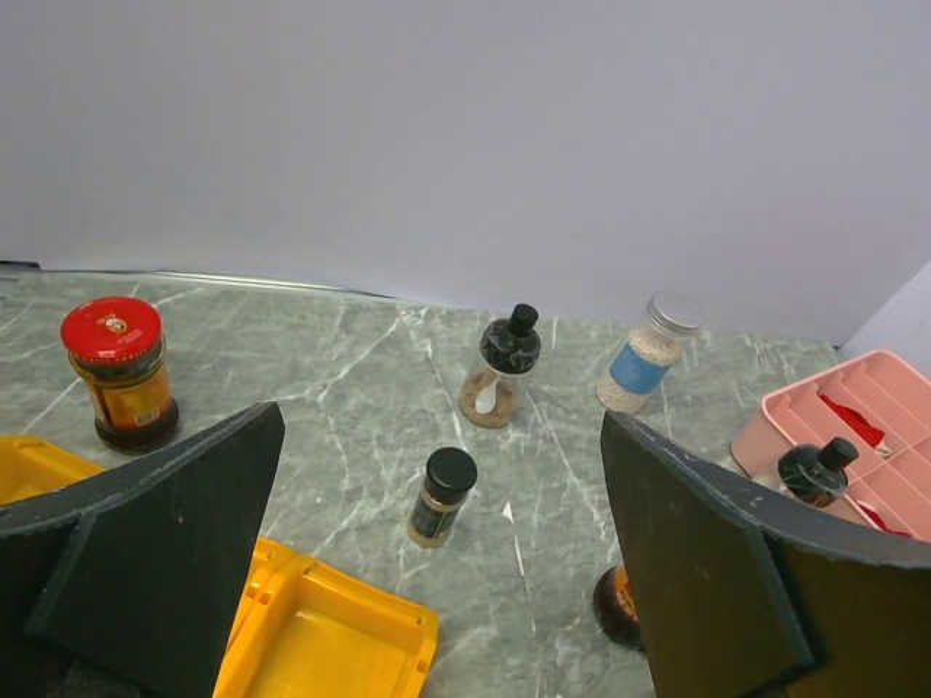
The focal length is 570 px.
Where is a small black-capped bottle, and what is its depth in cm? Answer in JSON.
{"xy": [451, 476], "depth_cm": 44.1}
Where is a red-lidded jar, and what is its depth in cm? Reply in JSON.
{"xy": [111, 335], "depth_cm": 41.7}
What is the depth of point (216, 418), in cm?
54.6
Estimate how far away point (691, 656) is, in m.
0.09
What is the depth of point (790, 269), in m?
0.78
